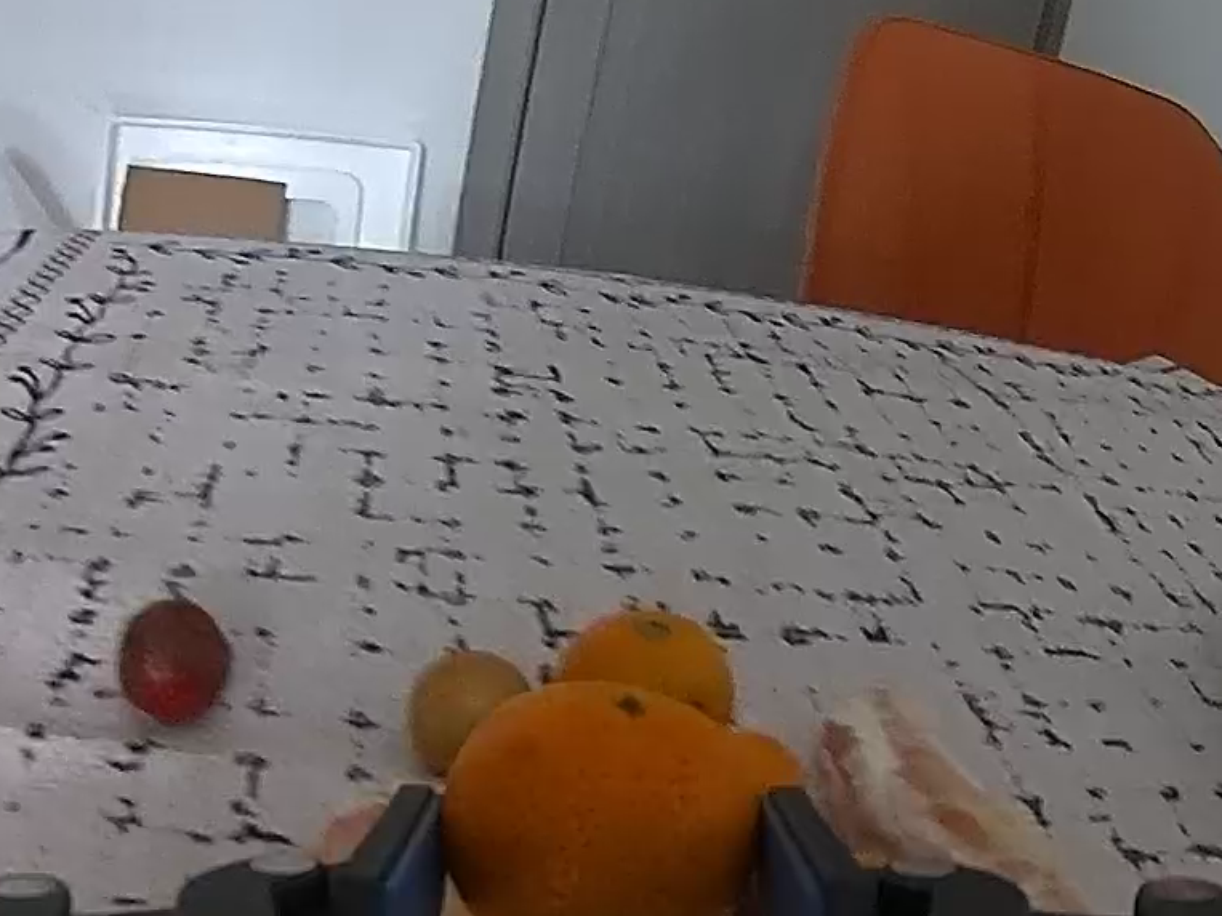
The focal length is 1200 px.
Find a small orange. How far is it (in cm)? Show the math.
Position in the image: (660, 650)
Edges: (575, 636), (732, 675)
Apparent size = sqrt((732 - 575)**2 + (675 - 636)**2) = 162 px
Real size ~ 3.4 cm
Depth = focal length * real size / apparent size = 1200 * 3.4 / 162 = 25.2 cm
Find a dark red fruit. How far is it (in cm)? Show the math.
Position in the image: (170, 650)
Edges: (174, 599), (174, 724)
Apparent size = 724 - 599 = 125 px
Real size ~ 2.5 cm
Depth = focal length * real size / apparent size = 1200 * 2.5 / 125 = 24.0 cm
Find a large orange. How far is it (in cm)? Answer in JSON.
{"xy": [598, 809], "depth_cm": 13.6}
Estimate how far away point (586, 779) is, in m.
0.138
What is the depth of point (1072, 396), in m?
0.538
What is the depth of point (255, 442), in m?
0.348
